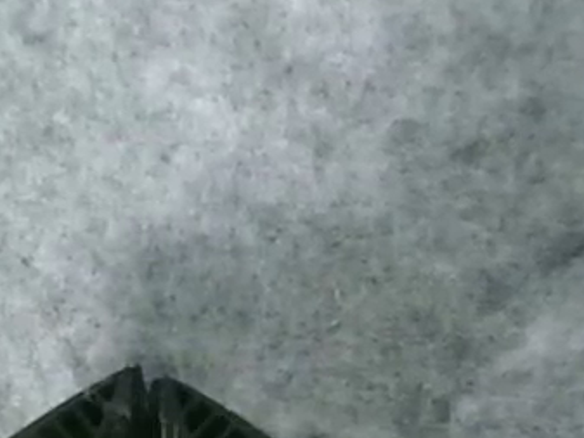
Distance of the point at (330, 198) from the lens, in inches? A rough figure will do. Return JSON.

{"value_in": 5}

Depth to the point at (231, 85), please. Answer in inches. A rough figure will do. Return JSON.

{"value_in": 5}

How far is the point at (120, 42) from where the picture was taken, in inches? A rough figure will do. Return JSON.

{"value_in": 5}

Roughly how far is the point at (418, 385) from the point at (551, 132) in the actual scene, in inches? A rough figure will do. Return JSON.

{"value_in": 2}

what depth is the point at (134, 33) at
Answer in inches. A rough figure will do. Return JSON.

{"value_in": 5}

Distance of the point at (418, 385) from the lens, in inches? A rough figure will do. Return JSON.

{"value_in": 5}

